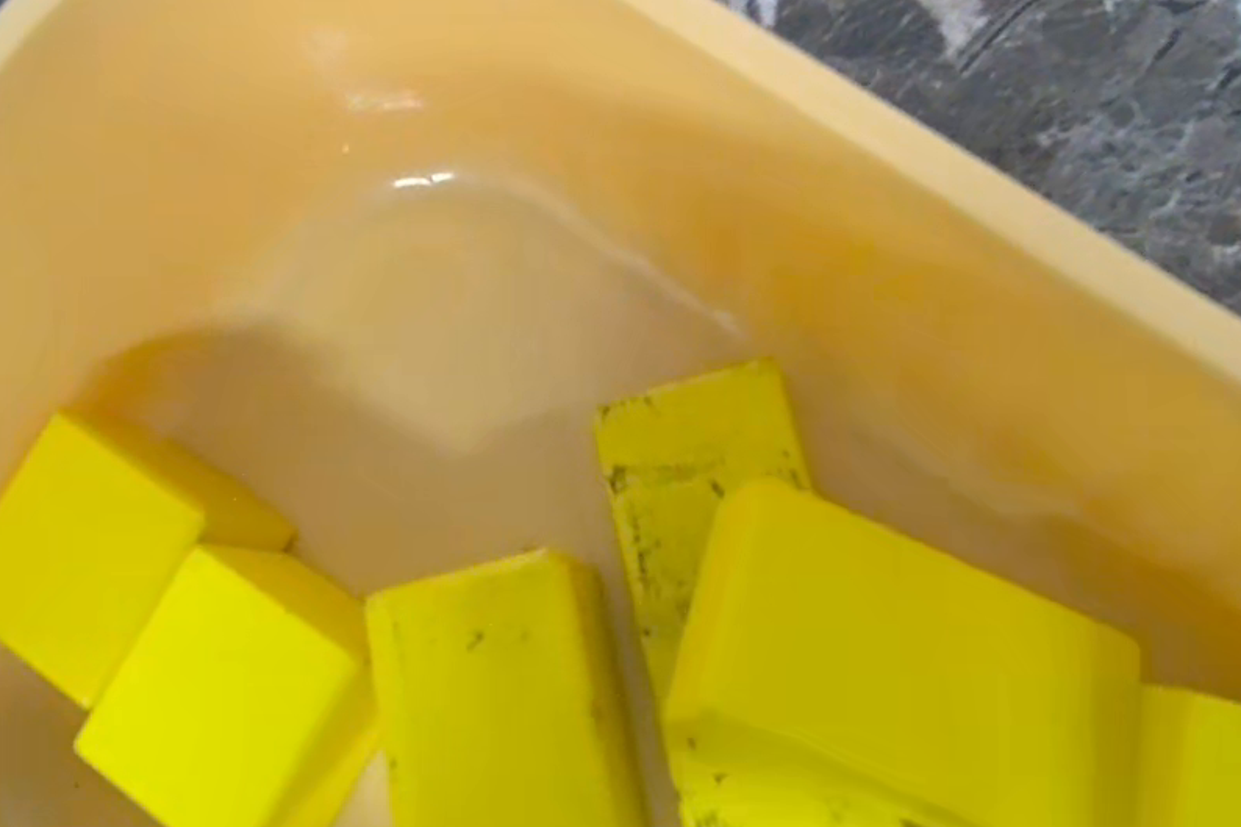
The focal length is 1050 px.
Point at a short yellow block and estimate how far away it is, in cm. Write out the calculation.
Location: (872, 665)
Opposite edges: (696, 596), (1133, 762)
Span in pixels = sqrt((1133 - 696)^2 + (762 - 596)^2) = 467 px
Real span: about 5.9 cm
Distance = focal length * real span / span in pixels = 1050 * 5.9 / 467 = 13.3 cm
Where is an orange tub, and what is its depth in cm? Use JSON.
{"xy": [352, 177], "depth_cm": 17.5}
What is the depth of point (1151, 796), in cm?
13.1
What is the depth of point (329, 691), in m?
0.139
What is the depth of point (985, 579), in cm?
14.0
